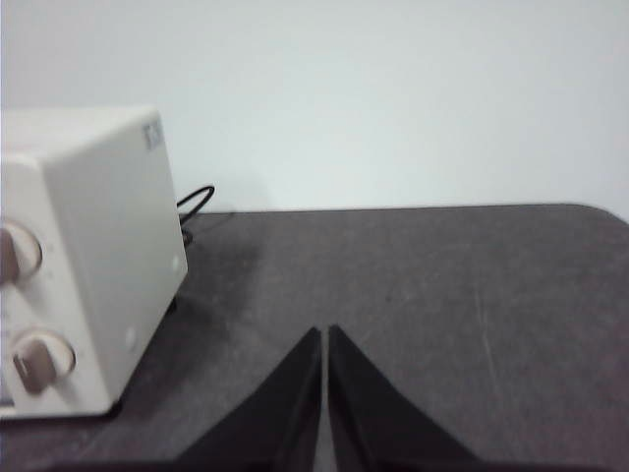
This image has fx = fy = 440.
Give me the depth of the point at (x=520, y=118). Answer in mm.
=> 677mm
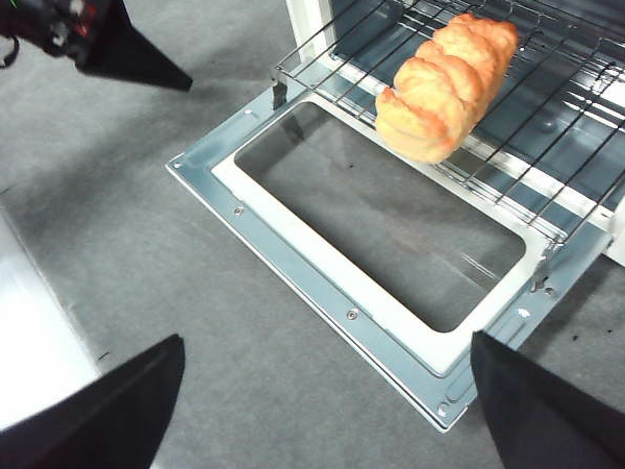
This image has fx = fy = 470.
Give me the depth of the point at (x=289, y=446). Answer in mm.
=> 301mm
